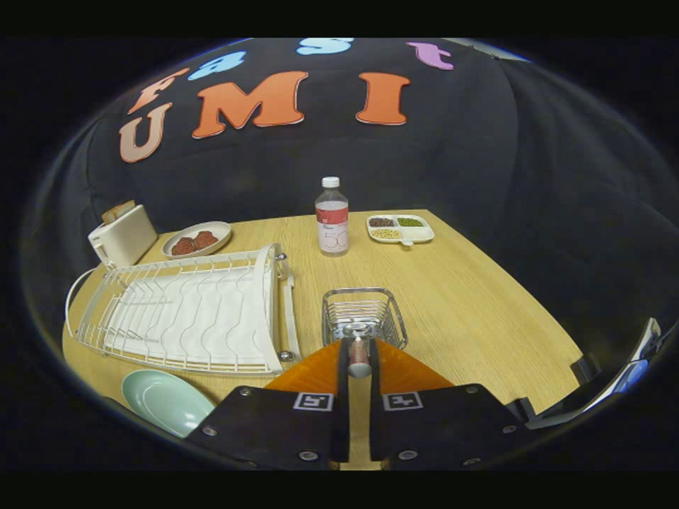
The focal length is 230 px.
Question: I'd like to know which is nearer the camera: the point at 260,392 or the wooden table @ 473,303.
Answer: point at 260,392

Question: depth of the point at 200,338
Give it in centimetres. Just the number.
Answer: 28.5

Question: how far away is the point at 286,206 from the point at 249,119
Give it in centimetres. Just the number.
Answer: 34.7

